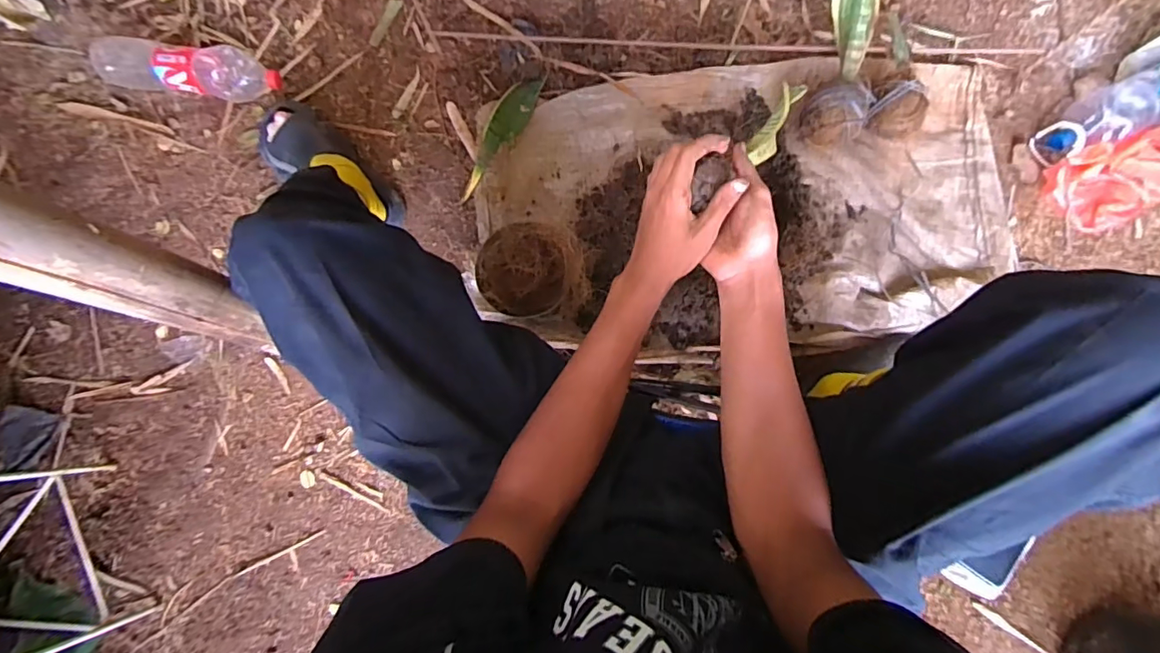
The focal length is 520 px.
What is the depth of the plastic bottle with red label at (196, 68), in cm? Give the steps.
Edge pixels: (90, 63), (281, 79)
Real size ~ 35.0 cm
Size in the image = sqrt((281 - 90)**2 + (79 - 63)**2) = 192 px
Distance = focal length * real size / size in the image = 520 * 35.0 / 192 = 94.8 cm
